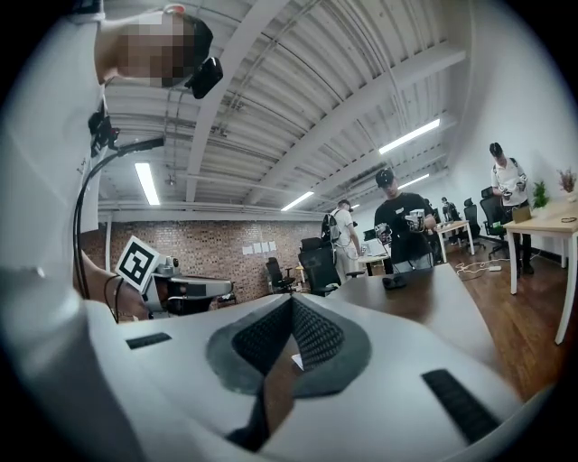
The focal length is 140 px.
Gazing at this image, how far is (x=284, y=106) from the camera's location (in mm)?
1540

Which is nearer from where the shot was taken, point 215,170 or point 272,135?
point 272,135

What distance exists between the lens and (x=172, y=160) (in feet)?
5.91

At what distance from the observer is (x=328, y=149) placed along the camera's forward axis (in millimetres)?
2607

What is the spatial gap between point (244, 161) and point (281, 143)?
0.83 meters

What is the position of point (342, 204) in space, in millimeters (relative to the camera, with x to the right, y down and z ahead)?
(865, -368, 2145)

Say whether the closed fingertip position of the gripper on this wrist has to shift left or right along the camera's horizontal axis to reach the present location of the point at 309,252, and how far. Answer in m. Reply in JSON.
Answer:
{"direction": "right", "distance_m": 0.242}

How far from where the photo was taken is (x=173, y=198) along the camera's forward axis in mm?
2868

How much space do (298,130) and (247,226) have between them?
303.5 cm

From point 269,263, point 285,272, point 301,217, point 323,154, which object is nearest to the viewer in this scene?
point 323,154

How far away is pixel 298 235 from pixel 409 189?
4.71 meters

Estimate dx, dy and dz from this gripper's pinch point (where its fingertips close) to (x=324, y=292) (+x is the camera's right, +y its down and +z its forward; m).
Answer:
(0.335, 0.585, 1.099)

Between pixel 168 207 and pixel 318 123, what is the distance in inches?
145.36

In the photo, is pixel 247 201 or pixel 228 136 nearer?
pixel 228 136

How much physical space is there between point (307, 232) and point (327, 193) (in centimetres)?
190.5

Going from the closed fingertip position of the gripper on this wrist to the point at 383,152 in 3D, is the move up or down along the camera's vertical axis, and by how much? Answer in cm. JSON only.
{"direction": "up", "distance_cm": 134.4}

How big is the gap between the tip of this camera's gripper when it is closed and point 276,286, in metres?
3.77

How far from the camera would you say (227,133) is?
68.59 inches

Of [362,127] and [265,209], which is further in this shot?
[265,209]

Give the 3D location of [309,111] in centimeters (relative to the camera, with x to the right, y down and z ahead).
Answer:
(28.4, -173.7, 167.1)

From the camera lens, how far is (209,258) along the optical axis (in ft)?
10.20

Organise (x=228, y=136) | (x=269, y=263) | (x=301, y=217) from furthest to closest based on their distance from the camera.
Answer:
(x=301, y=217) > (x=269, y=263) > (x=228, y=136)

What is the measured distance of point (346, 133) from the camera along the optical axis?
2.21 m

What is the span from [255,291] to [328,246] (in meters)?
2.83

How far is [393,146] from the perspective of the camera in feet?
5.77

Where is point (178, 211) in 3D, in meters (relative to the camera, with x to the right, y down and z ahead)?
(-2.838, -0.379, 2.851)

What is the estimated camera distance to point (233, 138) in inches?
74.22
